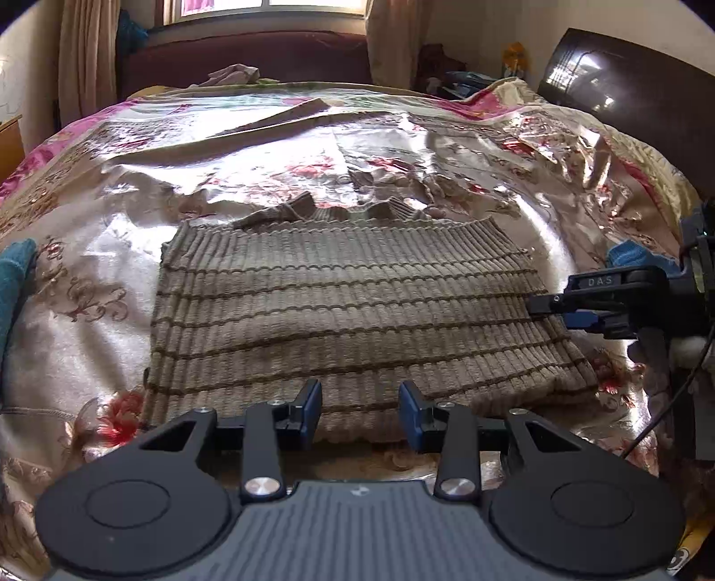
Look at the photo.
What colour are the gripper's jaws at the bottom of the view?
Black

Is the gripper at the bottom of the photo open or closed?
Open

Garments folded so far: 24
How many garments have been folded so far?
24 garments

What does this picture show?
A robot gripper's view of a ribbed, striped knit garment laid out on a shiny, patterned bed cover, with another black gripper device at the right and a window in the background.

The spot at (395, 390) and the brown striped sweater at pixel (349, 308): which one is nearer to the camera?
spot at (395, 390)

